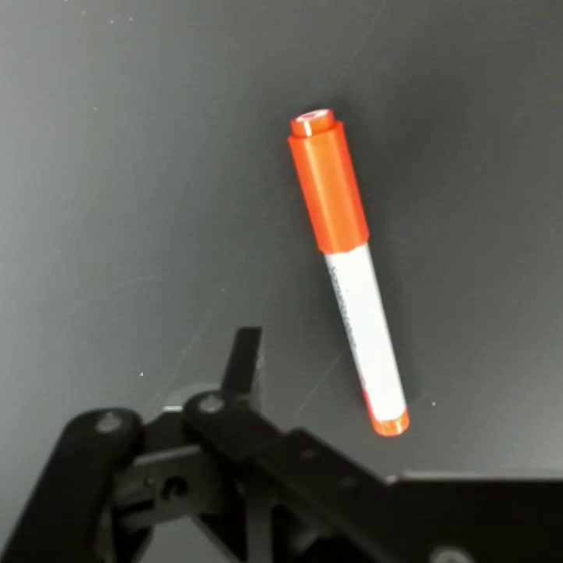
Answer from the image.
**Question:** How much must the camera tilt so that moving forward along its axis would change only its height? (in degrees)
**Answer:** 25

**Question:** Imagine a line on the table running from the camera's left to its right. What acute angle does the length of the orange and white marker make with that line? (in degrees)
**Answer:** 73

